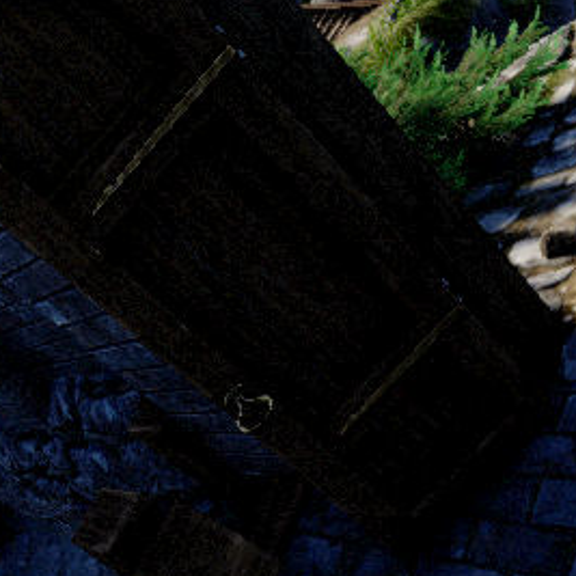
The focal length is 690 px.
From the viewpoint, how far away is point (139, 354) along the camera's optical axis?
10.2 feet

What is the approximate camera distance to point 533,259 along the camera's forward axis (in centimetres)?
358

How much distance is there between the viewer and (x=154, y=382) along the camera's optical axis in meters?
3.30

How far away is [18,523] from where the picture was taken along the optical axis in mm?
12883

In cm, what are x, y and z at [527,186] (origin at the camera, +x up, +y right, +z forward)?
(53, 126, 422)

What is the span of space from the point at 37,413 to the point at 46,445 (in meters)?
0.37

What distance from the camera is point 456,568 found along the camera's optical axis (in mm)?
2610

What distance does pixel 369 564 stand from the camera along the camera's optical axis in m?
2.86

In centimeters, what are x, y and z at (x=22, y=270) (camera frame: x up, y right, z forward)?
(7, -118, 289)

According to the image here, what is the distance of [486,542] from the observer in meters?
2.61

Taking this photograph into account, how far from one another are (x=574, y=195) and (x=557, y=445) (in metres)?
1.54

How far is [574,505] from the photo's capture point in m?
2.51

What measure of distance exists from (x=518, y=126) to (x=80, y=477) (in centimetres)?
391

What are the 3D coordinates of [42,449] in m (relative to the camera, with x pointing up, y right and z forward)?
(-1.36, -2.06, 5.37)

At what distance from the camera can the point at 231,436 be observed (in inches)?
135
